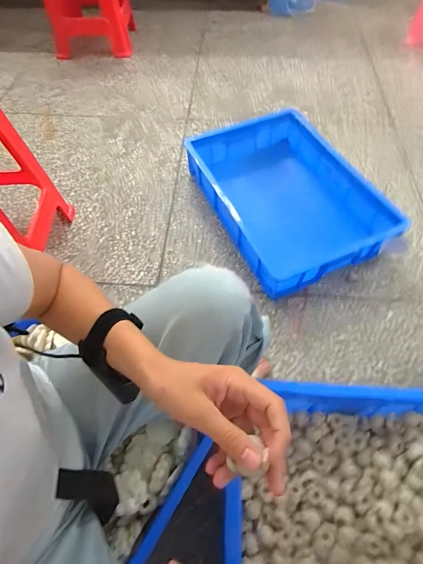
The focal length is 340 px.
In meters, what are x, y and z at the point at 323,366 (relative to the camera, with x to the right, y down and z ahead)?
(0.271, 0.204, 0.821)

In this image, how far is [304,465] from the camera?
1.905 feet

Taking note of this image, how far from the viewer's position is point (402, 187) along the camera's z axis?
1.12m

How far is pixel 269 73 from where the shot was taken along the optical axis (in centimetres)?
148.3

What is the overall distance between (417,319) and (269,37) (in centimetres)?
167.1

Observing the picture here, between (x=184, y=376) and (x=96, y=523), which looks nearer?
(x=184, y=376)

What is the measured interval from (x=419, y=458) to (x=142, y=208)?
0.93 metres

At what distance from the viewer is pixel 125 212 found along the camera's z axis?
42.66 inches

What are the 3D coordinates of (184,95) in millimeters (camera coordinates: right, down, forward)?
(-111, -778, 1411)

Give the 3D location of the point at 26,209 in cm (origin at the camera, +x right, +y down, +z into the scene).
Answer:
(-58.5, -22.8, 106.9)

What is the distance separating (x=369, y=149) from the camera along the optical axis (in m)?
1.23

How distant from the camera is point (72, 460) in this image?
16.33 inches

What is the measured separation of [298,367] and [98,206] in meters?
0.78

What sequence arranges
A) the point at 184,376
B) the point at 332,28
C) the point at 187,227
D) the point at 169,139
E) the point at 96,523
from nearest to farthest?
1. the point at 184,376
2. the point at 96,523
3. the point at 187,227
4. the point at 169,139
5. the point at 332,28

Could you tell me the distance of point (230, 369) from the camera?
0.28 m

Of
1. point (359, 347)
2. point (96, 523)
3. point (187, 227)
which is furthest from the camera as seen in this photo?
point (187, 227)

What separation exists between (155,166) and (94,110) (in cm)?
43.7

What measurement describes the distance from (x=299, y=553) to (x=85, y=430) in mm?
384

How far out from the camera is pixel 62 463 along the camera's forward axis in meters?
0.39

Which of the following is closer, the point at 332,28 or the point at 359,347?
the point at 359,347

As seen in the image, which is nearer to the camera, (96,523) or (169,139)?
(96,523)

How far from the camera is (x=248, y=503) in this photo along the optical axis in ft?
1.79

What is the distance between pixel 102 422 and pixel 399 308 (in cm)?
76.6
